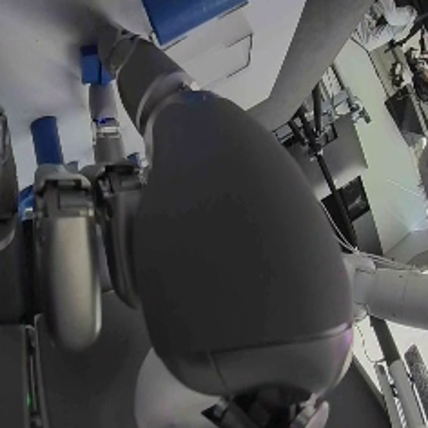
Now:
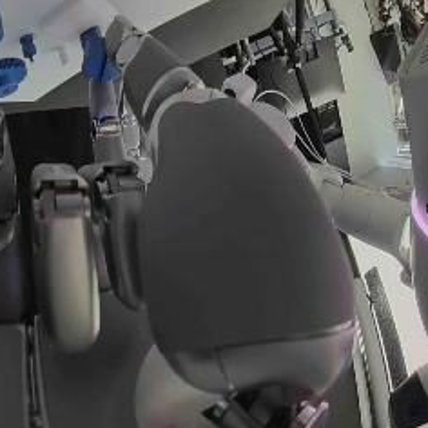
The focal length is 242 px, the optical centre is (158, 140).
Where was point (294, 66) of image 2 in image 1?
[316, 154]
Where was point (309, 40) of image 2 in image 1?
[327, 122]
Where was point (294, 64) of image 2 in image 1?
[316, 152]
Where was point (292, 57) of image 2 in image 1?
[313, 145]
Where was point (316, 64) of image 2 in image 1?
[336, 144]
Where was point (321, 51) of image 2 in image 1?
[340, 130]
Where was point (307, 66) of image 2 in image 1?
[327, 148]
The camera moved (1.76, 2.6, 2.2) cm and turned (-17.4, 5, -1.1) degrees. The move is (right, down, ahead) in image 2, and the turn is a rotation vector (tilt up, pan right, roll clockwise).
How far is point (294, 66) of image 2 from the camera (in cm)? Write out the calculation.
Same point in image 1: (316, 154)
Lens distortion: too large to triangulate
Depth by eye ≈ 78.2 cm
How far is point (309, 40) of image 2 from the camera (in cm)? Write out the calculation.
Same point in image 1: (327, 122)
Lens distortion: too large to triangulate
Depth by eye ≈ 137.0 cm
